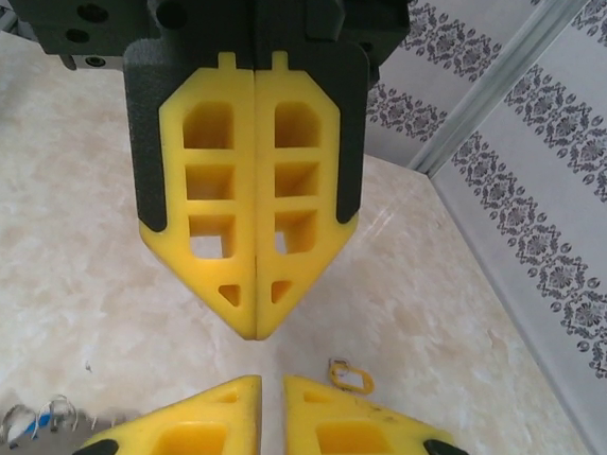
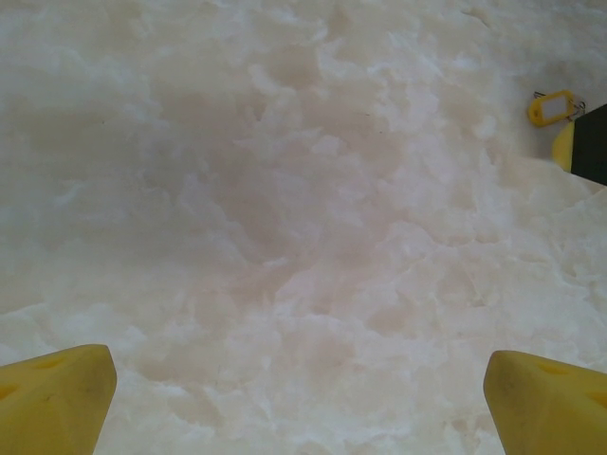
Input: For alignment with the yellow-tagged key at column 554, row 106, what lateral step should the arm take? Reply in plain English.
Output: Around 8.1 inches to the right.
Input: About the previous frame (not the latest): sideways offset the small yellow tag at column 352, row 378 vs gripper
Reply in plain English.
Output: Roughly 3.0 inches to the right.
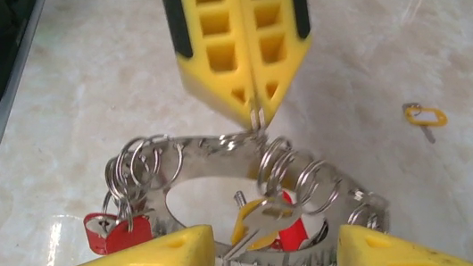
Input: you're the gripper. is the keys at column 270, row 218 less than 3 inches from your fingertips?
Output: yes
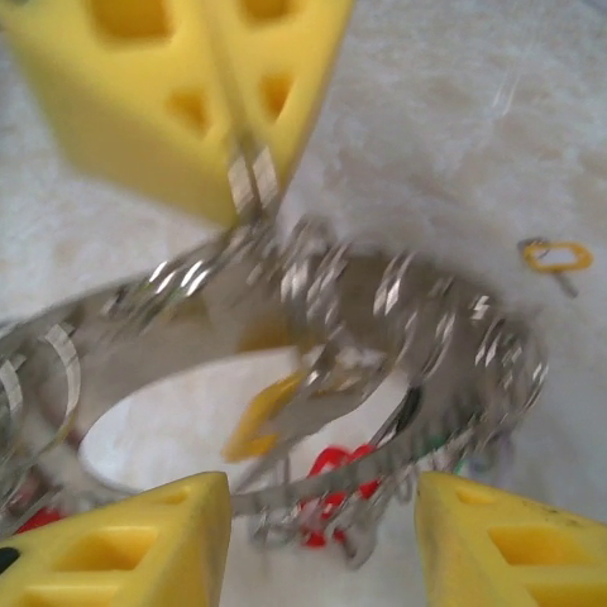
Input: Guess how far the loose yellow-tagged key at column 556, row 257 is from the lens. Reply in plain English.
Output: Somewhere near 12.9 inches.
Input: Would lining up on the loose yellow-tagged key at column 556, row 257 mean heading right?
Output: yes
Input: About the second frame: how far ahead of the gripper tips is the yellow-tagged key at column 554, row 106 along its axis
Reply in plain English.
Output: About 9.7 inches.
